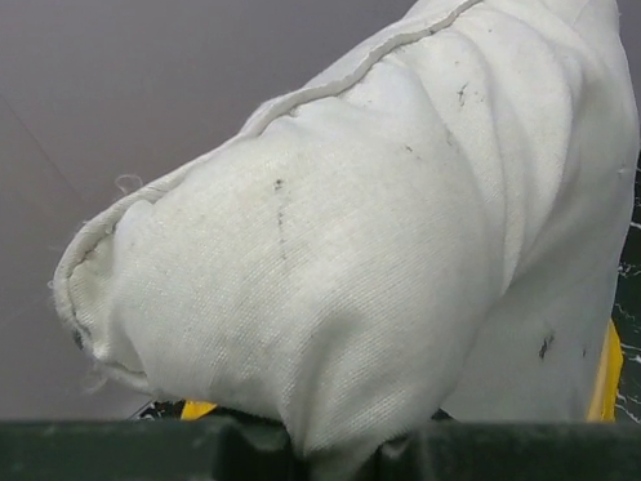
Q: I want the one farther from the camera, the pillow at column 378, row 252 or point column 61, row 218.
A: Point column 61, row 218
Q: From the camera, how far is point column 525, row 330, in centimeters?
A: Roughly 17.0 centimeters
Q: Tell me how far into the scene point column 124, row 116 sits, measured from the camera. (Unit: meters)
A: Roughly 0.554 meters
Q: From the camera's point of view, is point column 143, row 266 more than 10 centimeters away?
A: No
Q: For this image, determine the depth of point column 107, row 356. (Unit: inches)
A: Roughly 3.4 inches
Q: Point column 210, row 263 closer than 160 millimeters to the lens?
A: Yes
